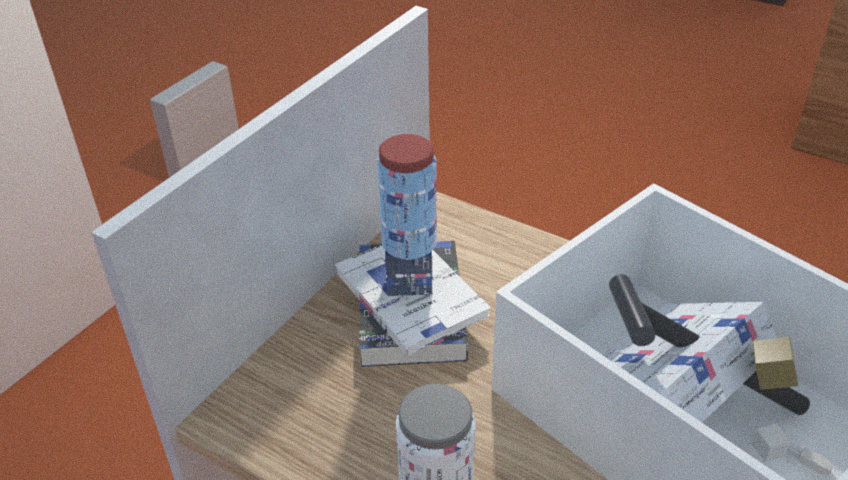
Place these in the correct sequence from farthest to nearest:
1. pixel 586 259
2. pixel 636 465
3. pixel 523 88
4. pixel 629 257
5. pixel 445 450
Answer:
pixel 523 88, pixel 629 257, pixel 586 259, pixel 636 465, pixel 445 450

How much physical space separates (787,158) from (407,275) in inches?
85.33

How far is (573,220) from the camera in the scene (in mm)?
2675

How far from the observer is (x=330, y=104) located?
3.687ft

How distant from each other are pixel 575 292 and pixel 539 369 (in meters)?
0.15

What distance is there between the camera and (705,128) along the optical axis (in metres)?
3.05

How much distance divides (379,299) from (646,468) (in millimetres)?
410

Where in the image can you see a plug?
[811,459]

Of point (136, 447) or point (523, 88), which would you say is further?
point (523, 88)

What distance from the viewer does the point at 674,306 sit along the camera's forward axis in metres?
1.13

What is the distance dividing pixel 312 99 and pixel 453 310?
32.6 cm

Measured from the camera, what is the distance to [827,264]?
2504 mm

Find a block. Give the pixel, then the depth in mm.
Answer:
(770, 442), 1006 mm

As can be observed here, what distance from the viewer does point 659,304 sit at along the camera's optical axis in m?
1.22

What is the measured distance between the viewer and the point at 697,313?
3.537 feet

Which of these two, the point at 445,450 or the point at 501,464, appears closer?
the point at 445,450

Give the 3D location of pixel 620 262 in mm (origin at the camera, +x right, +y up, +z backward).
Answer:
(264, -30, -1177)

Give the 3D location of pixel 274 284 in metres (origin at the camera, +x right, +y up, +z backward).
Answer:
(-0.197, -0.059, -1.154)

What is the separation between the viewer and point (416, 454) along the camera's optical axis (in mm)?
889
